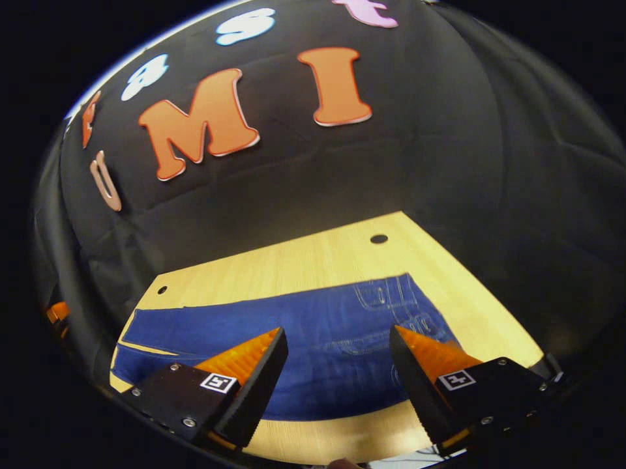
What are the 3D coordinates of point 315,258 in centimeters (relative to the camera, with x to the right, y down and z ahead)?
(0.8, 7.8, 59.3)

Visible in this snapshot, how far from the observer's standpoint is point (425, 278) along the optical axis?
41.8 cm

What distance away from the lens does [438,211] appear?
600 mm

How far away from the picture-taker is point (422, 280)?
16.33 inches

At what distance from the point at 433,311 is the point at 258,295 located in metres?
0.415

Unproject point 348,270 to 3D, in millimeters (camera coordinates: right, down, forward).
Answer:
(89, 104, 511)

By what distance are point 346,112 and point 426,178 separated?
0.317 metres

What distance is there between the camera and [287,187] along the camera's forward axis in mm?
537

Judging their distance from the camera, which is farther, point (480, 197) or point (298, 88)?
point (480, 197)

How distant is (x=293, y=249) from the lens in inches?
26.40

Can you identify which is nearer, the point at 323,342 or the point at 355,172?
the point at 323,342

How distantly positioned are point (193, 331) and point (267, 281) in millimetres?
266

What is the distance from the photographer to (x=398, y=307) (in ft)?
1.182

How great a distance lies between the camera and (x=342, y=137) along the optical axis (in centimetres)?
45.2

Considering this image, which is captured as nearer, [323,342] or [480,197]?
[323,342]

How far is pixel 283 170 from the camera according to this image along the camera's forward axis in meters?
0.505

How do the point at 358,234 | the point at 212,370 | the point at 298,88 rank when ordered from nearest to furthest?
the point at 212,370 → the point at 298,88 → the point at 358,234

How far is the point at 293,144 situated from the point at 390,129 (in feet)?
0.808

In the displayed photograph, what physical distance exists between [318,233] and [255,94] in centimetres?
53.5

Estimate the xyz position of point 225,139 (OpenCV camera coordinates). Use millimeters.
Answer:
(-223, -267, 432)

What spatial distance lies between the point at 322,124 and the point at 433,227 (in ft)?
1.752

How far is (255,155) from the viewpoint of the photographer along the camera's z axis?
1.548ft

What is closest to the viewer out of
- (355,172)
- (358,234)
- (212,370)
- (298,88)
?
(212,370)
